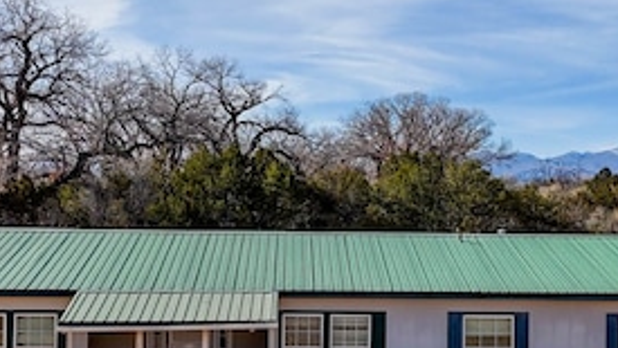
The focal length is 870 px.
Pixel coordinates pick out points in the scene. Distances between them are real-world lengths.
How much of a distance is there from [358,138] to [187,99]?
23.6 meters

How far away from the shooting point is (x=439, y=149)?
2359 inches

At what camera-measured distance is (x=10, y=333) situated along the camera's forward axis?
1561cm

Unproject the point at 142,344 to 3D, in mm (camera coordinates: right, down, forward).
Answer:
(-2841, 2946, 15105)

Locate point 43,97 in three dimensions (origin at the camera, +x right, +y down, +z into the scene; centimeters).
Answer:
(-1096, -313, 3736)

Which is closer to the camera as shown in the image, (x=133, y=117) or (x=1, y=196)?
(x=1, y=196)

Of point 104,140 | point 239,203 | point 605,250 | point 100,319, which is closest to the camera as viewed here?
point 100,319

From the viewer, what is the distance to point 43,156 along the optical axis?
121ft

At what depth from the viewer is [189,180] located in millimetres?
30456

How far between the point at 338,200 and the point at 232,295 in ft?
58.9

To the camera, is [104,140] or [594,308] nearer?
[594,308]

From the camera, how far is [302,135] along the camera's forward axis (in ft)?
147

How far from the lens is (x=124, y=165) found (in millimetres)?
35127

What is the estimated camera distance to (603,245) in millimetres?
17866

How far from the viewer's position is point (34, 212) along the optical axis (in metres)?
31.5

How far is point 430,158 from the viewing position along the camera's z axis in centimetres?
3505

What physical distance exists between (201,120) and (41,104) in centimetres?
709

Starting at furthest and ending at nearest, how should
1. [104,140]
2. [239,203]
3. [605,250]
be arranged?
1. [104,140]
2. [239,203]
3. [605,250]

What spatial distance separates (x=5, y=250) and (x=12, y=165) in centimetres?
1996

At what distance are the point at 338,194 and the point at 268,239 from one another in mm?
15066

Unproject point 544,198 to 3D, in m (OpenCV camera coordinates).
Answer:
(9.76, 1.02, 35.37)

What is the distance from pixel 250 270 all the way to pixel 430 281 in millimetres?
3408

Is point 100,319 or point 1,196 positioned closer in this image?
point 100,319
